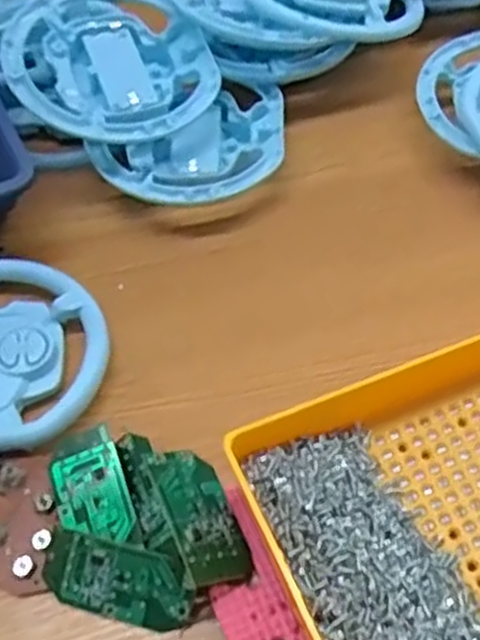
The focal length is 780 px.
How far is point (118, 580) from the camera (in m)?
0.297
